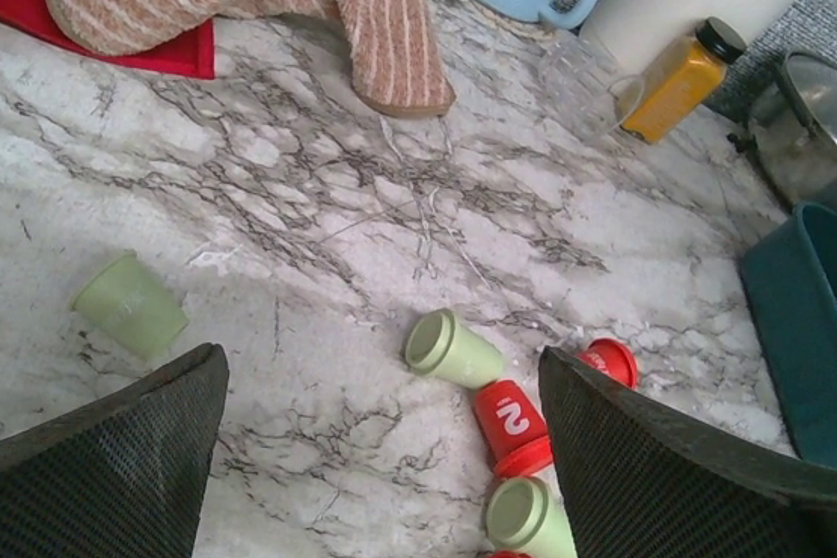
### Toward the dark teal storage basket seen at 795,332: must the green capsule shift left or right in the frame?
Right.

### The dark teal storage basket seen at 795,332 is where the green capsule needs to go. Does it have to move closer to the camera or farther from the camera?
Farther.

